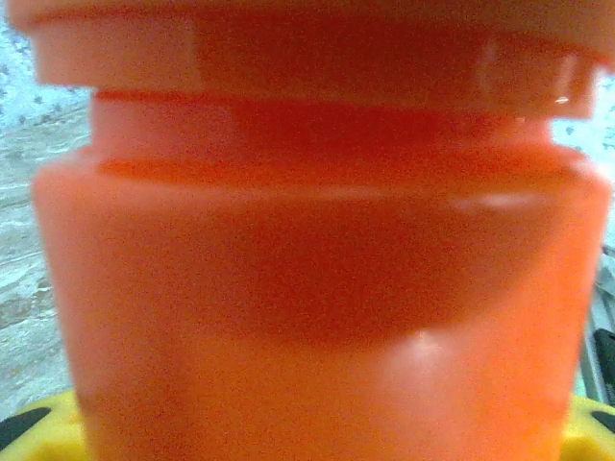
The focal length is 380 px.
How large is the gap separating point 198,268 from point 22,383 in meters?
0.312

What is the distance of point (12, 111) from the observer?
1.539 feet

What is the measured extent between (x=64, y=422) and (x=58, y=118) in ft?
1.862

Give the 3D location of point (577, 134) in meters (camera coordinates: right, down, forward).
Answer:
(0.371, -0.135, 0.522)

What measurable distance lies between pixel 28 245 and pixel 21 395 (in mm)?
147

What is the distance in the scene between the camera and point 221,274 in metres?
0.036

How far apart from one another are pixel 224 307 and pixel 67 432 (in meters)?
0.043

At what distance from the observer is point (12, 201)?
0.377 meters

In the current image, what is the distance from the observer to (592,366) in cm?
40.8

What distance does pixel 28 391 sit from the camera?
25.8 centimetres

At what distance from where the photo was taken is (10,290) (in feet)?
1.009

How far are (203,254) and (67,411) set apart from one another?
0.050 meters

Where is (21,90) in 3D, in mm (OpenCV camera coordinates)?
(-366, -177, 470)

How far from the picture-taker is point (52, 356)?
278 millimetres

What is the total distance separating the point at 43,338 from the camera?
0.938 feet

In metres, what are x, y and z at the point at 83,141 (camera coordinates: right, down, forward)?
(-0.292, -0.114, 0.477)

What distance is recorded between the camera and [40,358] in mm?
275
